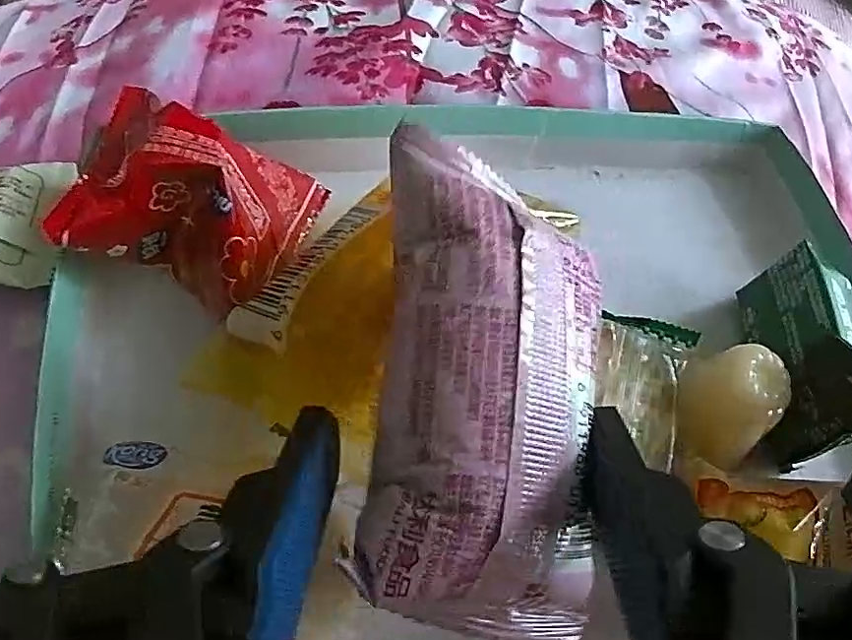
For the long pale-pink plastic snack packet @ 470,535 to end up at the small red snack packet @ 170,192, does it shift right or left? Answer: left
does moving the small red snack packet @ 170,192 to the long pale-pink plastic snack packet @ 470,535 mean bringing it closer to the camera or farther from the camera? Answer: closer
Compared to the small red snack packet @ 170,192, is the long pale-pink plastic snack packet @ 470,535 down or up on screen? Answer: down
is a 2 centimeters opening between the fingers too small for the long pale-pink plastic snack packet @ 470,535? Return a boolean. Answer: true
